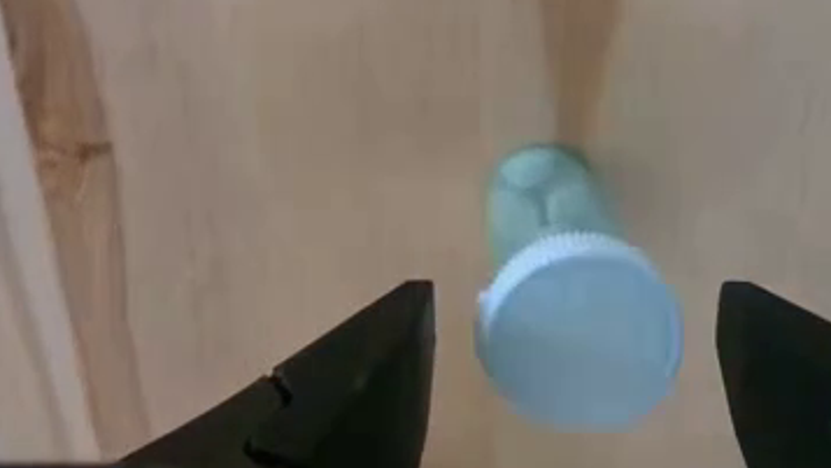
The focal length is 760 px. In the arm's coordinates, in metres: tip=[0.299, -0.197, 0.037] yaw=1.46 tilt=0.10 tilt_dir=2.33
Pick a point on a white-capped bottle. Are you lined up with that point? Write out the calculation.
White-capped bottle: pixel (576, 317)
Going straight down, the gripper lands at: (591, 318)
Error right in the picture ≈ -0.005 m
Error up in the picture ≈ 0.011 m
Picture right, in the arm's axes = (cos(yaw), sin(yaw)) = (cos(1.46), sin(1.46)) = (0.111, 0.994)
Picture up, in the arm's axes = (-sin(yaw), cos(yaw)) = (-0.994, 0.111)
Move = error right × picture right + error up × picture up = -0.005 × (0.111, 0.994) + 0.011 × (-0.994, 0.111) = (-0.011, -0.004) m
Goal = tip + move = (0.299, -0.197) + (-0.011, -0.004) = (0.288, -0.201) m
Length of the move = √((-0.011)² + (-0.004)²) = 0.012 m
Lined up (within 0.02 m)? 0.012 < 0.02, so yes
